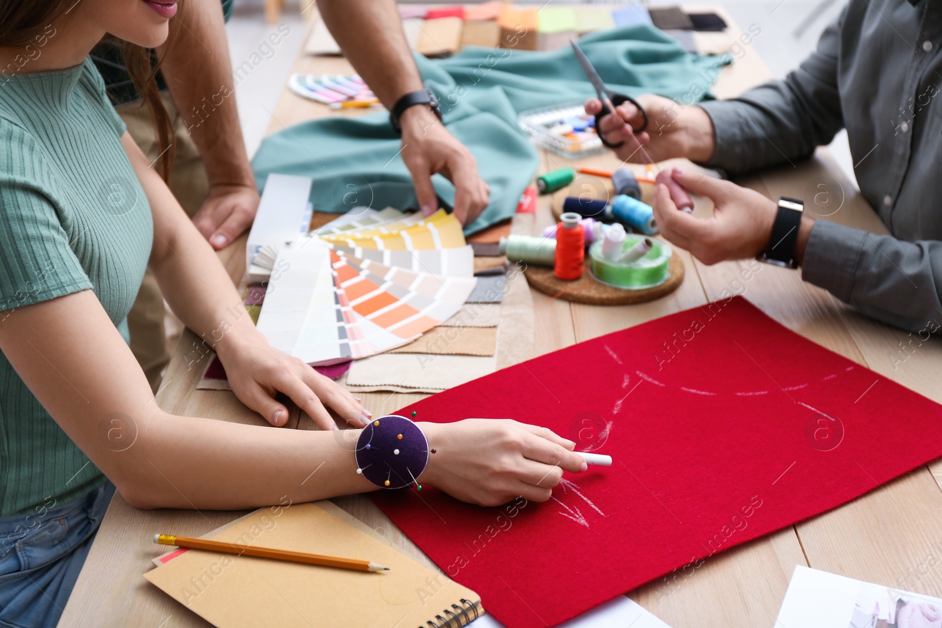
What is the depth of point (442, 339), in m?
1.174
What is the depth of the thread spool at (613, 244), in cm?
132.9
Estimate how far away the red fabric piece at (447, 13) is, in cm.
246.5
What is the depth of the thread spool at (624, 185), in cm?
156.0
